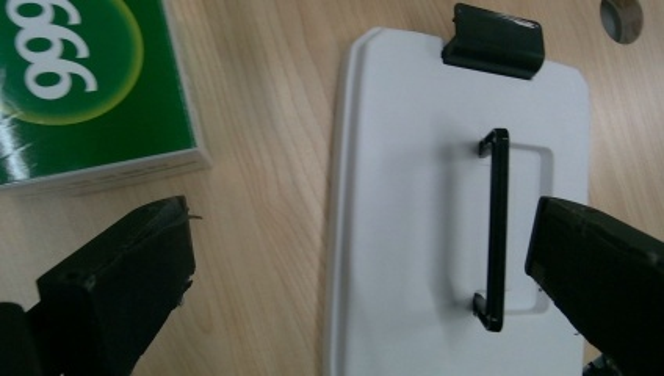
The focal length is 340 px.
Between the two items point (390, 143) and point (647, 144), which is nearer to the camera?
point (390, 143)

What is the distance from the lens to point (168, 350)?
0.19 m

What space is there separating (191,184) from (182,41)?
3.22 inches

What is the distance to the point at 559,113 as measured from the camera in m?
0.23

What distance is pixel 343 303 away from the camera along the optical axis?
7.40 inches

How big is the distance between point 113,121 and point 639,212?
0.38 metres

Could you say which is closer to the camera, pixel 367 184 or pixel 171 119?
pixel 171 119

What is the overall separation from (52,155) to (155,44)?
5.1 centimetres

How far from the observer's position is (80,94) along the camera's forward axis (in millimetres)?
113

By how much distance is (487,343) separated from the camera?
8.24 inches

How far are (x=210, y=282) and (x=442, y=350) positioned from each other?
0.14 meters

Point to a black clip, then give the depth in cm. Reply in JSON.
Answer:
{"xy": [492, 39], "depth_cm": 20.5}

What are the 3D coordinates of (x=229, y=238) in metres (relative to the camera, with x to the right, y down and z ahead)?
(-0.059, 0.030, 0.197)

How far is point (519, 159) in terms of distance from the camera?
226mm

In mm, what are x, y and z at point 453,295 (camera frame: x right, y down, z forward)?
(73, 64, 203)

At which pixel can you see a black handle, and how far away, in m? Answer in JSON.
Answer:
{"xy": [494, 227], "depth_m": 0.172}

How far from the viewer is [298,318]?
206 mm

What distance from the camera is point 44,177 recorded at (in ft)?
0.36

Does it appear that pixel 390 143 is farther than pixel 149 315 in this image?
Yes
